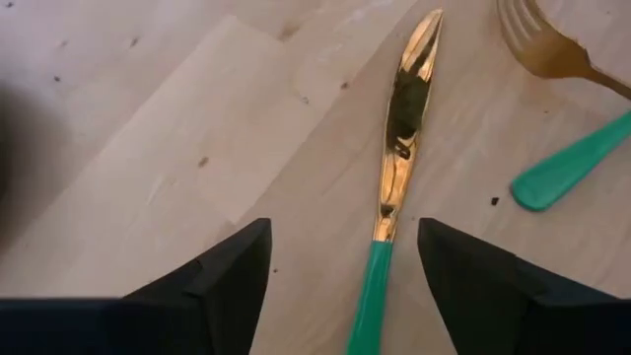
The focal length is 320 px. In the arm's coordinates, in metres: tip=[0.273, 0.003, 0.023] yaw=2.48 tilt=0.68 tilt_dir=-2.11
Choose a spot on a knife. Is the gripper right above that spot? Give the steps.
Knife: pixel (399, 159)
Spot straight below the gripper: (349, 248)
Gap right in the image ≈ 0.025 m
Gap up in the image ≈ 0.041 m
Image right, in the arm's axes = (cos(yaw), sin(yaw)) = (cos(2.48), sin(2.48)) = (-0.789, 0.614)
Image up, in the arm's axes = (-sin(yaw), cos(yaw)) = (-0.614, -0.789)
Move = gap right · image right + gap up · image up = 0.025 · (-0.789, 0.614) + 0.041 · (-0.614, -0.789) = (-0.045, -0.017) m
Target = tip + move = (0.273, 0.003) + (-0.045, -0.017) = (0.228, -0.014) m
Distance to move = √((-0.045)² + (-0.017)²) = 0.048 m
Lined up (within 0.02 m)? 0.048 ≥ 0.02, so no
